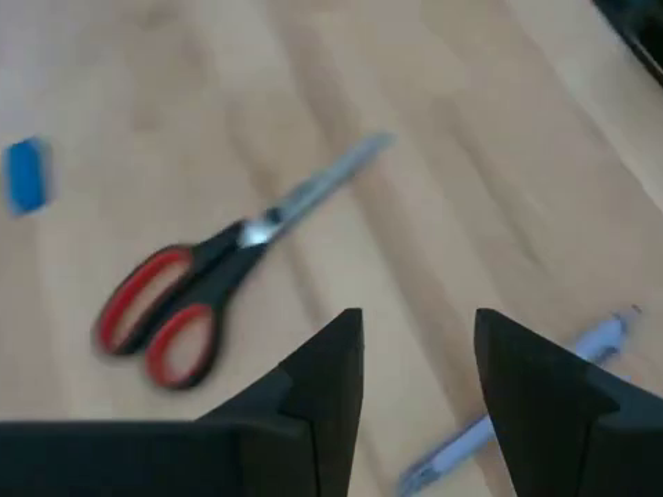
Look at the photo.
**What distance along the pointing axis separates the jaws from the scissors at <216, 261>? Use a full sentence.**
In the gripper's forward direction, the gap from the tips to the scissors at <216, 261> measures 5.2 inches.

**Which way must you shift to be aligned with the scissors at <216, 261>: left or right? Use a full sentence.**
To center on the scissors at <216, 261>, the arm must translate left.

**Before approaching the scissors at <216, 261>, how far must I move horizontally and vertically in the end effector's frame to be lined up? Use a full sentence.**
To line the gripper up with the scissors at <216, 261> in its own frame, it should move 4.0 inches left and 1.3 inches down.

